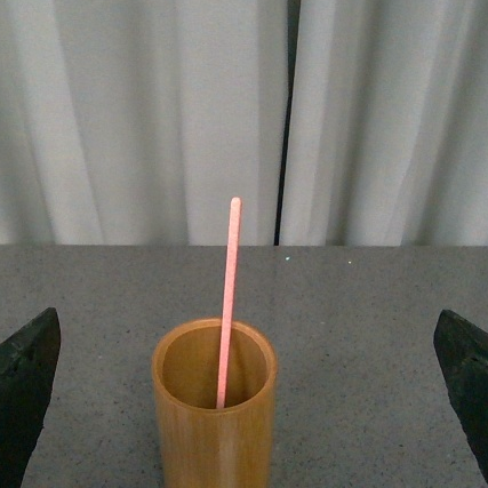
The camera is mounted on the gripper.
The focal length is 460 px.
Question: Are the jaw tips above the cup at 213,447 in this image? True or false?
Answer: true

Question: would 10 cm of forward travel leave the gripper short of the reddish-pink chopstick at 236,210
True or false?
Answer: true

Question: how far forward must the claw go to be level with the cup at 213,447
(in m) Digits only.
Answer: 0.090

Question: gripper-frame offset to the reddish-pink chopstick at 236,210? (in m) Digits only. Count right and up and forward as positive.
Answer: [0.014, -0.079, 0.193]

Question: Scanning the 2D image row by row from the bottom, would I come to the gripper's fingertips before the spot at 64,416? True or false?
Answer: false

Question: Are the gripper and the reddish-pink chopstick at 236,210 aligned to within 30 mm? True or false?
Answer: false

